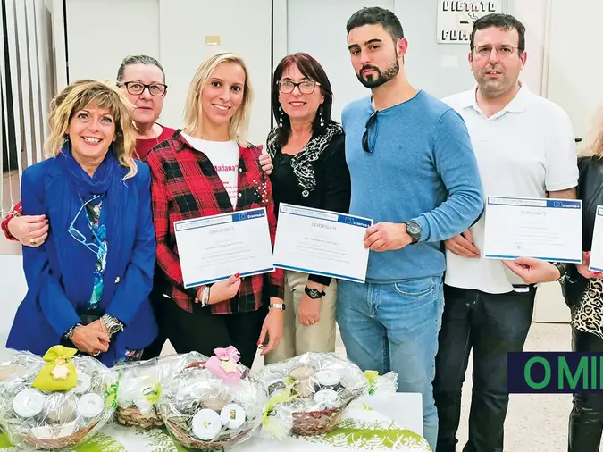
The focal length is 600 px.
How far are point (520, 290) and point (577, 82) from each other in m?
2.52

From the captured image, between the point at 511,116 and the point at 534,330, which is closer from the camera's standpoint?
the point at 511,116

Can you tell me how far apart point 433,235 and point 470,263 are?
13.8 inches

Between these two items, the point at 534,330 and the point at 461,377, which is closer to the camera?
the point at 461,377

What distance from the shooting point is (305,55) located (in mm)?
1958

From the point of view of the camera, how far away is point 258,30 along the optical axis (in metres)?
4.12

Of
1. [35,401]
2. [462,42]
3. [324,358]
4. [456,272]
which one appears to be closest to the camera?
[35,401]

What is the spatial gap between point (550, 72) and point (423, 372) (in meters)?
2.85

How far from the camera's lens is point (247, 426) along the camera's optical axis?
4.18 ft

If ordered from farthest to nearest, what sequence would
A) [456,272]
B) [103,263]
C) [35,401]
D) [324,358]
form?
[456,272] → [103,263] → [324,358] → [35,401]

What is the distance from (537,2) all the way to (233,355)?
3.58 meters

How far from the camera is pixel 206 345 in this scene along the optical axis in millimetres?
1898

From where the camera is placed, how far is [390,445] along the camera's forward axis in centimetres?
132

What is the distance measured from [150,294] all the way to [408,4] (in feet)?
9.70

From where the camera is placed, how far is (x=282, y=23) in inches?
163

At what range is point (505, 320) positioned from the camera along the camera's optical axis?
2.03m

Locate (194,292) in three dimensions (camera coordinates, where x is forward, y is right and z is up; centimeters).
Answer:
(183, -32, -20)

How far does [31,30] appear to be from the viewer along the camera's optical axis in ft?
12.9

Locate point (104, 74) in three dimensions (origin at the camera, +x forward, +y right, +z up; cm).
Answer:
(440, -141, 109)

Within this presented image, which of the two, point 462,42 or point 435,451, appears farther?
point 462,42

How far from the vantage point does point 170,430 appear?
4.27 feet

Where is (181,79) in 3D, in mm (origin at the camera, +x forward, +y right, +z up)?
(4254, -833, 1026)

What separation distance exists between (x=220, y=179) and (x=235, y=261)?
263mm
